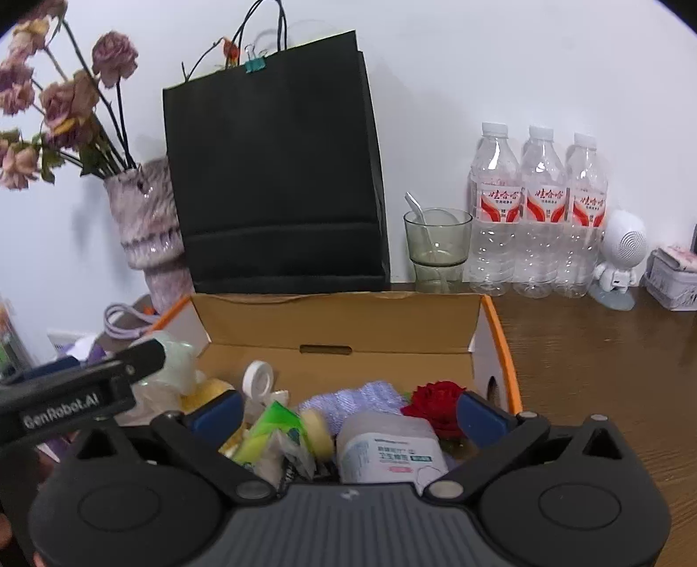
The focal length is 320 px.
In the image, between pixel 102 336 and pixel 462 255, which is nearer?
pixel 462 255

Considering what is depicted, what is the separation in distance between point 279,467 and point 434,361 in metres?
0.20

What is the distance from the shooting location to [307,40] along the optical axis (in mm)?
343

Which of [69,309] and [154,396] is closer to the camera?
[154,396]

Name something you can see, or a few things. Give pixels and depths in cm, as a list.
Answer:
- white figurine (619, 258): 32.8 cm
- white tape roll (258, 379): 27.1 cm
- red rose (435, 402): 22.3 cm
- spoon (415, 207): 42.6 cm
- lilac cloth (350, 402): 25.5 cm
- wet-wipe pack (275, 433): 17.1 cm

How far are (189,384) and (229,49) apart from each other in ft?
1.23

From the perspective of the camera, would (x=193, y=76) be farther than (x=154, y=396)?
Yes

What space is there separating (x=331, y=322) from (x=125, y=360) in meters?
0.22

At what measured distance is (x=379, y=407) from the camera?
0.821ft

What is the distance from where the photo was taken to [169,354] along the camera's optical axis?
19.4 cm

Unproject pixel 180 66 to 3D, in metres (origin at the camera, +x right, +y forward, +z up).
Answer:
(-0.257, 0.376, 0.344)

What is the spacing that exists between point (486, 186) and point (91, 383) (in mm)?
393

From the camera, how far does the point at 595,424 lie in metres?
0.07

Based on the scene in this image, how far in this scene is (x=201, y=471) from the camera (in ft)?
0.18

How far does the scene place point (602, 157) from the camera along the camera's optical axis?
12.88 inches

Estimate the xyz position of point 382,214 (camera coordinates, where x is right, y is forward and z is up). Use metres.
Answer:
(0.037, 0.350, 0.075)

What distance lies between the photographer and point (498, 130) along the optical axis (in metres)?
0.33

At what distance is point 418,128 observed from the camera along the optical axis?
0.38m
